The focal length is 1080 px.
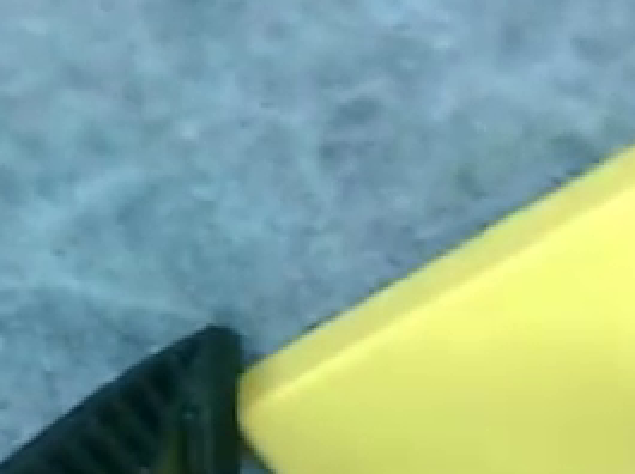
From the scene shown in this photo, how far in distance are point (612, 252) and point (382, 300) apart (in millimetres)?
23

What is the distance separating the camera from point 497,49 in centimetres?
10.1

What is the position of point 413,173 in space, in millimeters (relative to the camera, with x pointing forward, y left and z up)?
(108, -10, 6)

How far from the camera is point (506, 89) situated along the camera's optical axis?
0.338ft

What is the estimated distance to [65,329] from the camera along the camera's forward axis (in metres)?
0.117

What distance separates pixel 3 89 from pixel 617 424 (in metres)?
0.068

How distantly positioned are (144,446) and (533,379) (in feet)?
0.123

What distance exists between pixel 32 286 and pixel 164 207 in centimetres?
1.7

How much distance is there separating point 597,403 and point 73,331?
5.5 cm

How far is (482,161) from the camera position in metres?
0.107

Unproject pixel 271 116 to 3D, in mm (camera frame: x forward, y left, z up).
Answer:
(105, 4, 12)

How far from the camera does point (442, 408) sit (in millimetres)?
108

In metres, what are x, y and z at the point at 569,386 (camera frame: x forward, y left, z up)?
(0.106, -0.024, -0.014)

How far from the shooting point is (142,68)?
0.104 metres

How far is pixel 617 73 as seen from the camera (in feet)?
0.334

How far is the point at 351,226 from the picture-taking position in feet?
0.362

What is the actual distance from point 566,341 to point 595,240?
0.011m

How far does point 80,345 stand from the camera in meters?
0.118
